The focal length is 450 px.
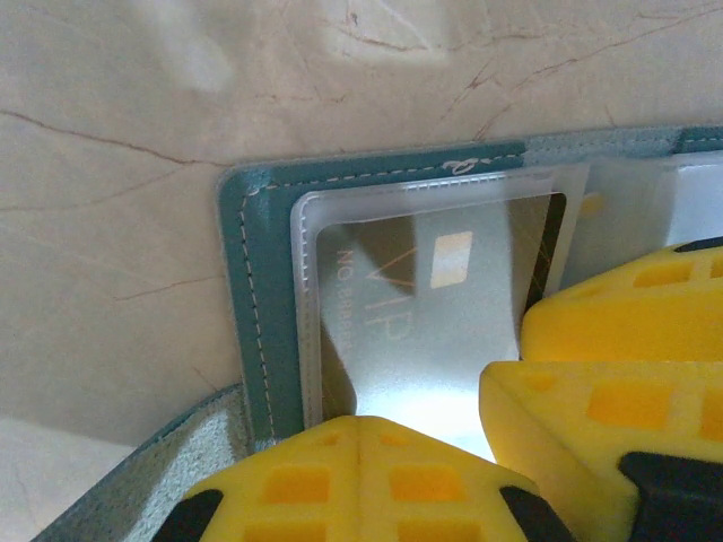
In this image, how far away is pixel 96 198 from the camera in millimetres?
62

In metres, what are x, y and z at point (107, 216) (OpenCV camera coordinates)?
(-0.036, -0.008, 0.064)

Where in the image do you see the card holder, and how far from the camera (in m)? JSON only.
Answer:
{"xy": [243, 294], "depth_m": 0.074}

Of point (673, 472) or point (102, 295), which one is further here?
point (102, 295)

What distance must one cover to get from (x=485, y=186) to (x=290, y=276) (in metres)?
0.040

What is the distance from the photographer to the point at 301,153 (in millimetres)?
71

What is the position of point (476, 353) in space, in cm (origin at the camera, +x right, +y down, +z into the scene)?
(2.7, 1.8, 10.0)

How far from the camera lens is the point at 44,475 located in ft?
0.252

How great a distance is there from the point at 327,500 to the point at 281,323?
3.0 centimetres

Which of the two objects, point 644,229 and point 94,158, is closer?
point 94,158

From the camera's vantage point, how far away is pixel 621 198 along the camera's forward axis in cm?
9.7

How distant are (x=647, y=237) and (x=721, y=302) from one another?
0.086ft

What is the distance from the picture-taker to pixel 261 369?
0.080m

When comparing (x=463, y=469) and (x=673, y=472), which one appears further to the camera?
(x=463, y=469)

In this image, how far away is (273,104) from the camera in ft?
0.218

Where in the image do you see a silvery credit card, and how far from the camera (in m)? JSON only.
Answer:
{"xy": [441, 306], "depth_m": 0.090}

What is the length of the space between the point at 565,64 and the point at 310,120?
0.052 m

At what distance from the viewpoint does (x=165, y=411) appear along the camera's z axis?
0.081 m

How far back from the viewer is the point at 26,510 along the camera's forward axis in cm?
7.8
